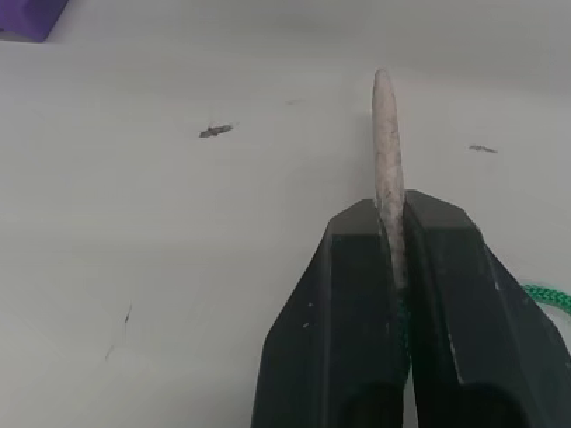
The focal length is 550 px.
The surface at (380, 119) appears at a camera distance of four inches.
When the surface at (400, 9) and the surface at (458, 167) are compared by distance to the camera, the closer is the surface at (458, 167).
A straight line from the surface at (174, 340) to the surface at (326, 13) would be three inches long.
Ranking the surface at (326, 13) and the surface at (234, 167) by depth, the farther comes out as the surface at (326, 13).
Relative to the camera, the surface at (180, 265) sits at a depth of four inches.
